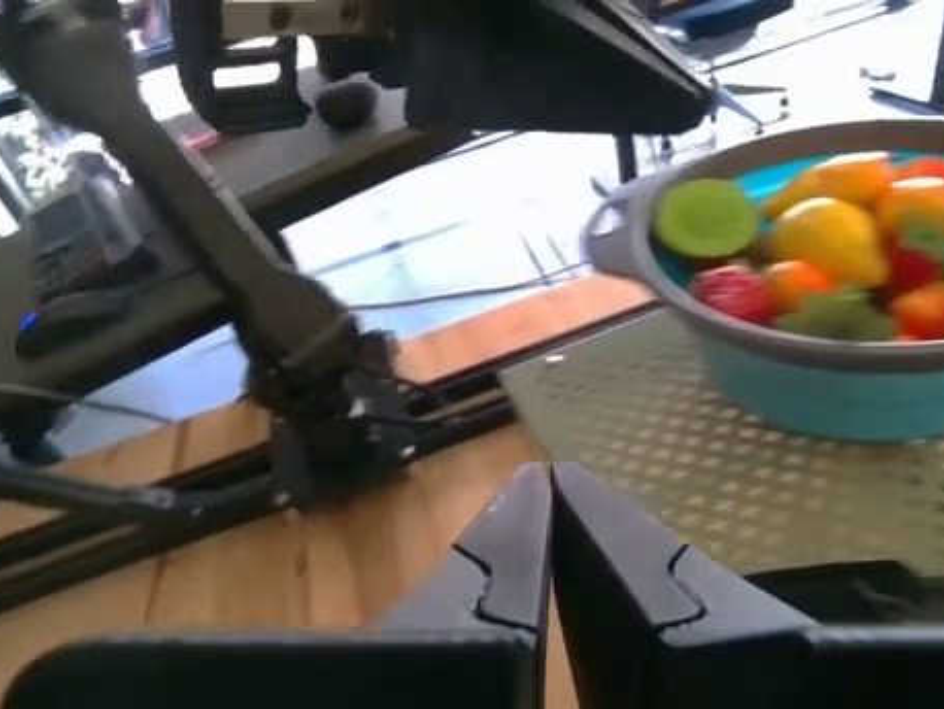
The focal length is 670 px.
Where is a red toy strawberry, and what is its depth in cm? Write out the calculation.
Pixel: (730, 287)
Edge pixels: (696, 277), (774, 303)
Size in the image = sqrt((774 - 696)^2 + (303 - 277)^2) = 82 px
Physical size: about 3.3 cm
Depth = focal length * physical size / size in the image = 670 * 3.3 / 82 = 27.0 cm
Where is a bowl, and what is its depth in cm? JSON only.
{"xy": [839, 390], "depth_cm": 24.6}
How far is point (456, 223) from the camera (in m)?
2.892
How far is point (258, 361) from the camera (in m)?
0.488
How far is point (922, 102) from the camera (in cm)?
274.2
